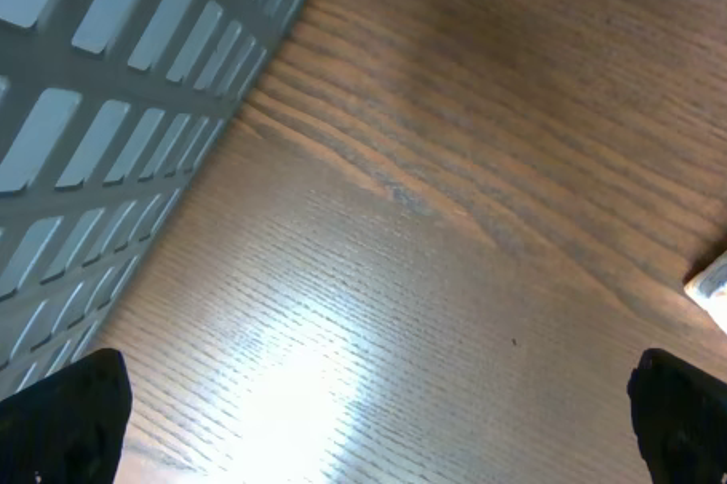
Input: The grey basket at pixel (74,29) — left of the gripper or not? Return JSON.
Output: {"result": true}
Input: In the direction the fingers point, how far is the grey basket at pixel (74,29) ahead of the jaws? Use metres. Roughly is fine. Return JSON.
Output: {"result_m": 0.04}
